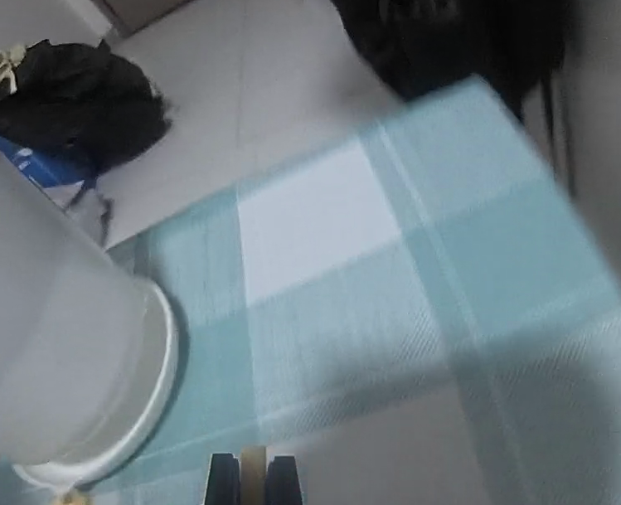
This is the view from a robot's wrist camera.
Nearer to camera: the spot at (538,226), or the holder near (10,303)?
holder near (10,303)
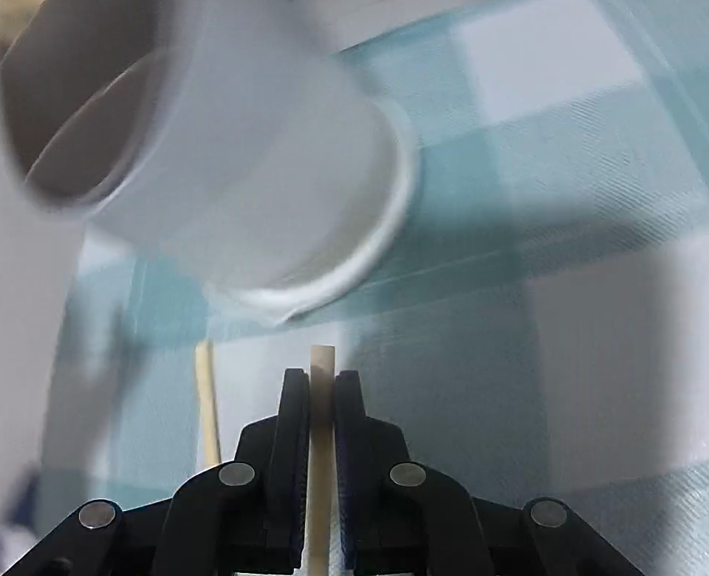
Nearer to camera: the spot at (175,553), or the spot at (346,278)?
spot at (175,553)
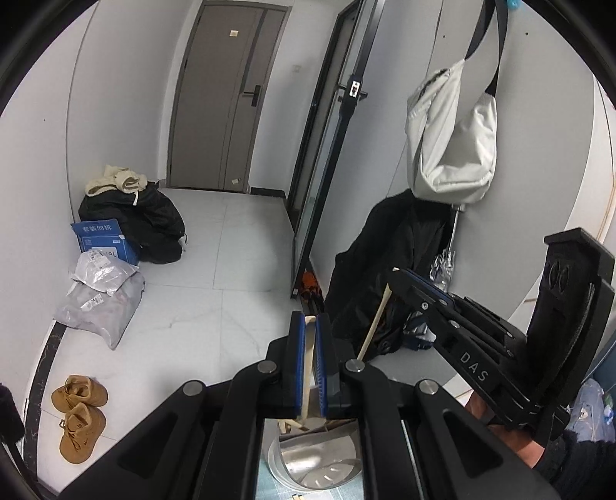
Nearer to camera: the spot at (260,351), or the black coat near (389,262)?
black coat near (389,262)
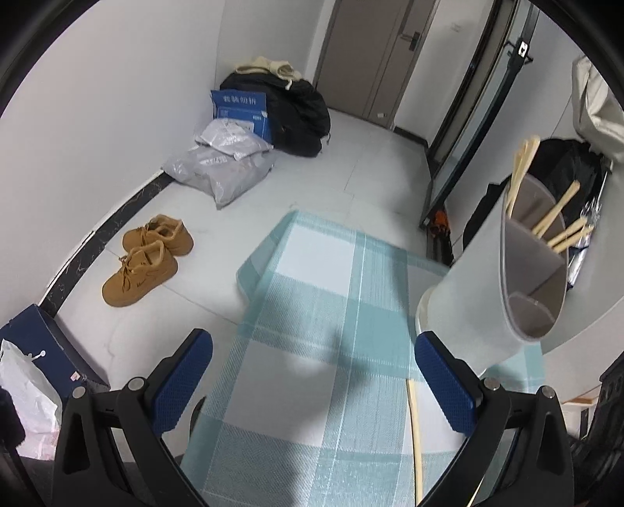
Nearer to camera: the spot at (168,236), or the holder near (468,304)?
holder near (468,304)
